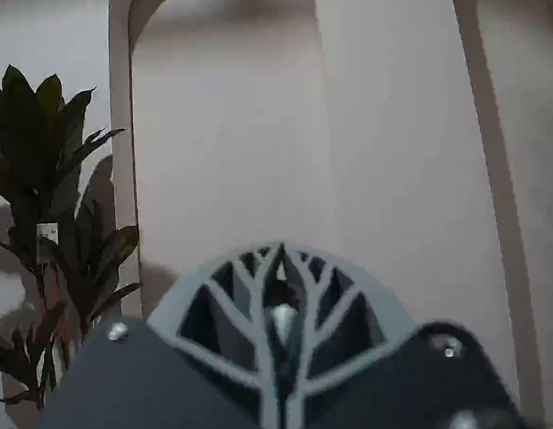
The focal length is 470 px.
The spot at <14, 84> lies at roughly 1.3 m from the camera.
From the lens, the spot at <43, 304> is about 1.5 m away.
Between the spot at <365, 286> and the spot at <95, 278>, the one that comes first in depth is the spot at <365, 286>.
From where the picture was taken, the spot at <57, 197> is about 1.6 m away.
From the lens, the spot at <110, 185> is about 1.6 m away.
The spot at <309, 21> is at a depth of 1.8 m.
